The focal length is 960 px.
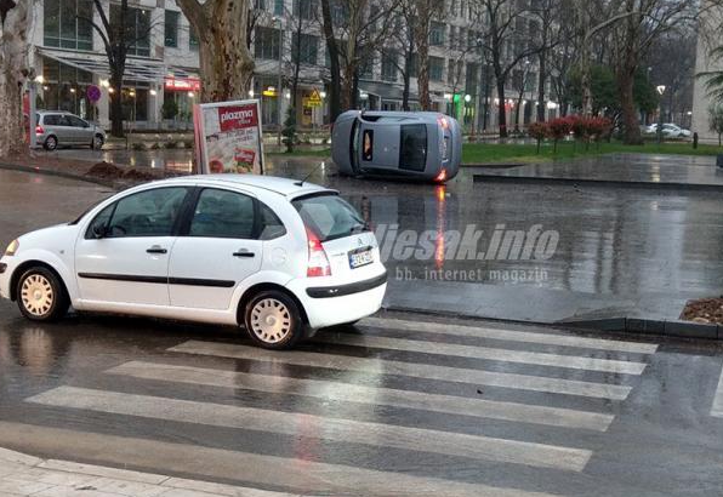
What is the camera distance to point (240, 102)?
625 inches

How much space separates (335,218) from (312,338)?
122cm

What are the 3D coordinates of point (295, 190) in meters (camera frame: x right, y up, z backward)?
(-0.63, 0.55, -9.30)

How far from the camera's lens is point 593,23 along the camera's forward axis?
57882 millimetres

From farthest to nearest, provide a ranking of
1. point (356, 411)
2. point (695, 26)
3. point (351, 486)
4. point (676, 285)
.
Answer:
point (695, 26), point (676, 285), point (356, 411), point (351, 486)

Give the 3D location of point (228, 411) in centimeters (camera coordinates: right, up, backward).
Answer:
(-97, -120, -714)

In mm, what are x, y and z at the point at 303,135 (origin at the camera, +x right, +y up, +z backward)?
(-3689, 7287, -61994)

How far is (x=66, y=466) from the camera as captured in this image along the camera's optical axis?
19.0 feet

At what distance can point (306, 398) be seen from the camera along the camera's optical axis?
750cm

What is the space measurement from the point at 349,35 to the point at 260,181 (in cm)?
3361

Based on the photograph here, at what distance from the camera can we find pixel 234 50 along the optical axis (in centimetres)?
1830

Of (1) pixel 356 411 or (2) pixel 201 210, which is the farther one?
(2) pixel 201 210

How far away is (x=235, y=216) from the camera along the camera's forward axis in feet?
30.1

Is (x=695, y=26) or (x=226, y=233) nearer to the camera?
(x=226, y=233)

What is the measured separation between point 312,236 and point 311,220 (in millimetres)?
225

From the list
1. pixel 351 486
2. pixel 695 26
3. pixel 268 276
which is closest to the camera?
pixel 351 486

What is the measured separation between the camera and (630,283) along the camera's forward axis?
1240 centimetres

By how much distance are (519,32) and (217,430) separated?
7149 centimetres

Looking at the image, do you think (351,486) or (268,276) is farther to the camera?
(268,276)

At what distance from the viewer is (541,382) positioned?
8.01 m

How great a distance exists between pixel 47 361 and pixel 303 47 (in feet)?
224

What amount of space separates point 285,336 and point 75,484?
3613 millimetres

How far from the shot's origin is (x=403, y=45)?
65.7 meters
